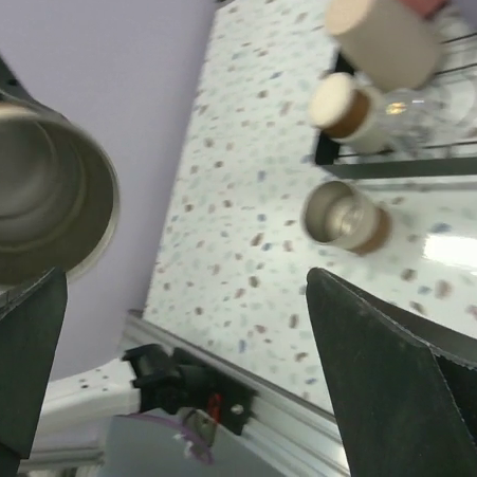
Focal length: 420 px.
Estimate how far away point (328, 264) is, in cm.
55.0
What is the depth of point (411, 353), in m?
0.079
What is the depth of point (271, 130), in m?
0.699
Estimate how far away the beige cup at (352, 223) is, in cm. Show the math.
Physical span ≈ 10.4 cm
Edges: (306, 200), (386, 240)
Span in pixels = √((386 - 306)² + (240 - 200)²) = 89 px
Distance = focal length · physical span / span in pixels = 420 · 10.4 / 89 = 49.1 cm
